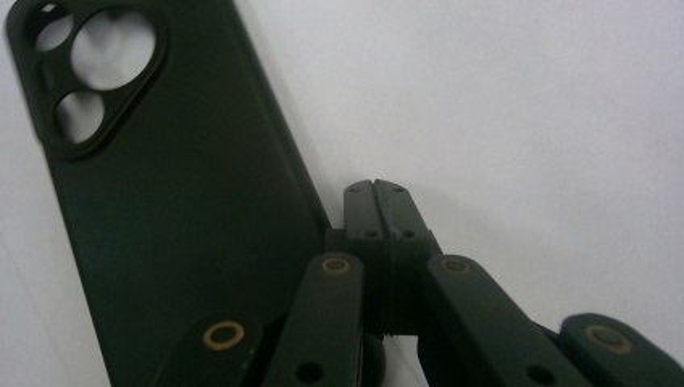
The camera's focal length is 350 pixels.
Q1. The surface at (396,218) vs the surface at (284,353): is the first one nearer the camera? Reply YES or NO.
A1. NO

Q2. How much more remote from the camera is the surface at (70,29) than the surface at (163,228) in millimeters?
A2. 28 mm

Q3. what is the distance from camera to the surface at (175,116) minus the distance to the surface at (399,258)
I need it in millimeters.
A3. 23 mm

Q4. What's the camera depth reading for the surface at (417,145) in millimeters?
A4. 116 mm

Q5. Roughly how far is the surface at (417,145) from the surface at (399,258) in the actual scene in millimeters?
A5. 51 mm

